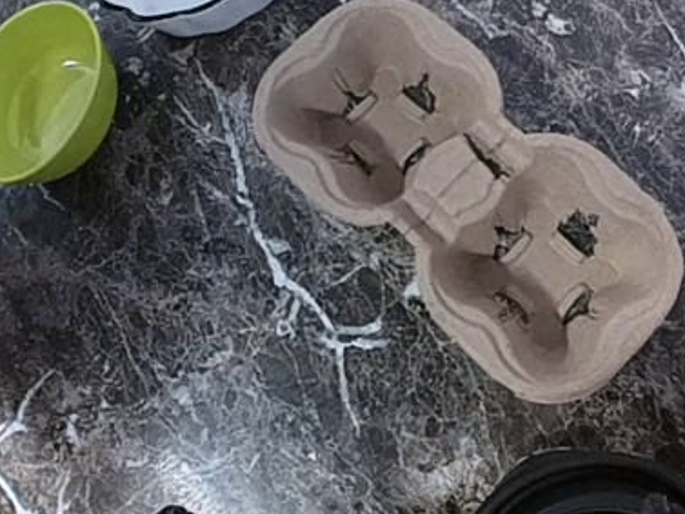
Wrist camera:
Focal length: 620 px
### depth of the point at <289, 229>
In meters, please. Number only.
0.326

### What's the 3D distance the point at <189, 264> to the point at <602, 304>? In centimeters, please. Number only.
21.4

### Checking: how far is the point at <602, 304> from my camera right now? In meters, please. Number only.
0.265

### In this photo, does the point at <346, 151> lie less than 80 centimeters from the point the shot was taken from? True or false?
true

